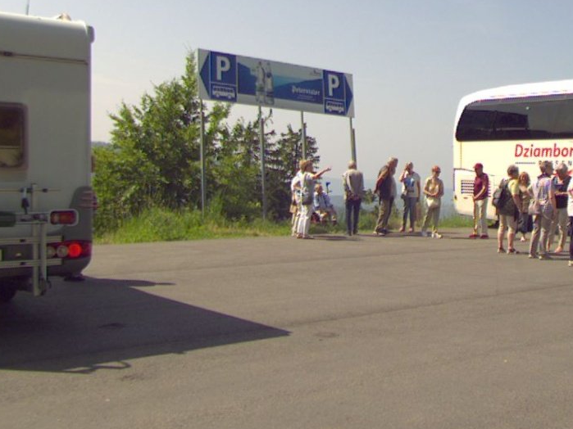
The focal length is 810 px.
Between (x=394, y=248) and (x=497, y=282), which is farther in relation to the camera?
(x=394, y=248)

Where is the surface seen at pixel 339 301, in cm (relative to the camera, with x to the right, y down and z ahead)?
(61, 95, 925)

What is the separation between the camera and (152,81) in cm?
2262

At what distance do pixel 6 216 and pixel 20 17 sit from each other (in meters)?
1.81

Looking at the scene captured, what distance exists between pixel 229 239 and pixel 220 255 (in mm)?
3066

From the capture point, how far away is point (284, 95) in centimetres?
2181

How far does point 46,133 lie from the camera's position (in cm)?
783

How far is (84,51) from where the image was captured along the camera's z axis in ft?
26.2

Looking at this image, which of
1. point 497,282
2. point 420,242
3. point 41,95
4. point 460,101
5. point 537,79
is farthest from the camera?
point 460,101

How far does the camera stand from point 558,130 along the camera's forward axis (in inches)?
742

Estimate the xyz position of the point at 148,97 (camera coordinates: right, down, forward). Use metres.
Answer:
(-3.60, -3.00, 21.70)

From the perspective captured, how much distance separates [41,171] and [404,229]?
12.8m

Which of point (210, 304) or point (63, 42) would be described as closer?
point (63, 42)

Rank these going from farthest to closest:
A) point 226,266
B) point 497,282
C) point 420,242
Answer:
point 420,242, point 226,266, point 497,282

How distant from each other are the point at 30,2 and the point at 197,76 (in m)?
12.3

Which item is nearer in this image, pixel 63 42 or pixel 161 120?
pixel 63 42

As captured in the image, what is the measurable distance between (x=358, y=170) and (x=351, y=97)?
516 cm

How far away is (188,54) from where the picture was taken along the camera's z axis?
23325mm

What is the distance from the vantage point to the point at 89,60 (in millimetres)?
7975

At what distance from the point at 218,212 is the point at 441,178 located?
691 centimetres

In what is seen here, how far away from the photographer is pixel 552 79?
1953 cm

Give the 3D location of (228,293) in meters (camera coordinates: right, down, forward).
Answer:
(-0.68, 0.91, 9.91)

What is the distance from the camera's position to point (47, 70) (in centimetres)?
779
